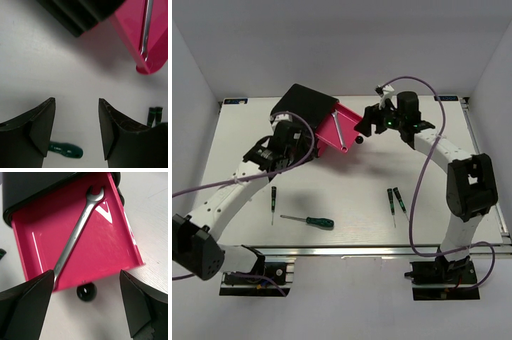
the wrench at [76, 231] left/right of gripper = Left.
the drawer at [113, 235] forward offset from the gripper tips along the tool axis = 6.7 centimetres.
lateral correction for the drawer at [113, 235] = Right.
